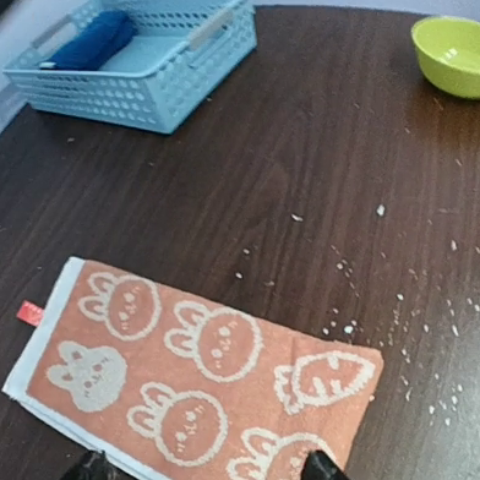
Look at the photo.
Down or up: in the picture, where is the orange towel at pixel (x=206, y=399) compared with the small red tag?
Answer: down
In the picture, is the small red tag further left or further right than the orange towel at pixel (x=206, y=399)?
Answer: left
Is a 12 cm forward movement of the gripper going to overshoot the small red tag with the fingertips?
Answer: No
If the gripper travels 29 cm the way it's pointing, do its fingertips stop short of the point level with the orange towel at pixel (x=206, y=399)?
Answer: No
